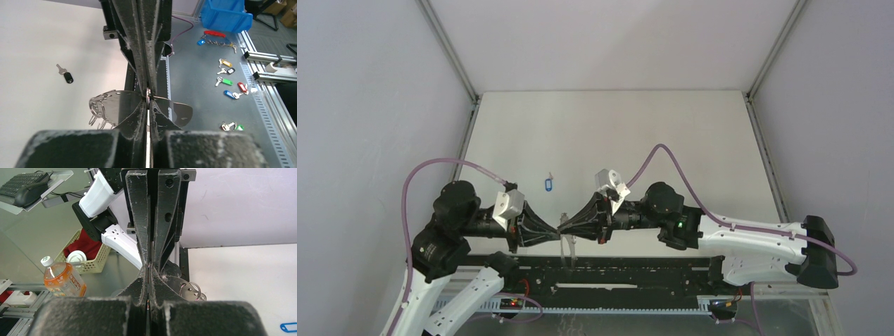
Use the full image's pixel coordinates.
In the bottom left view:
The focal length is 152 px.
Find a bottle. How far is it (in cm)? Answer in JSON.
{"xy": [63, 278], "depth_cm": 47.8}
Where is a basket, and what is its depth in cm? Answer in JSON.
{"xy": [90, 262], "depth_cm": 61.5}
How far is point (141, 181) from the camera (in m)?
0.142
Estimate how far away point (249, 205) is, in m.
0.574
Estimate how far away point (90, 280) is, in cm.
63.7
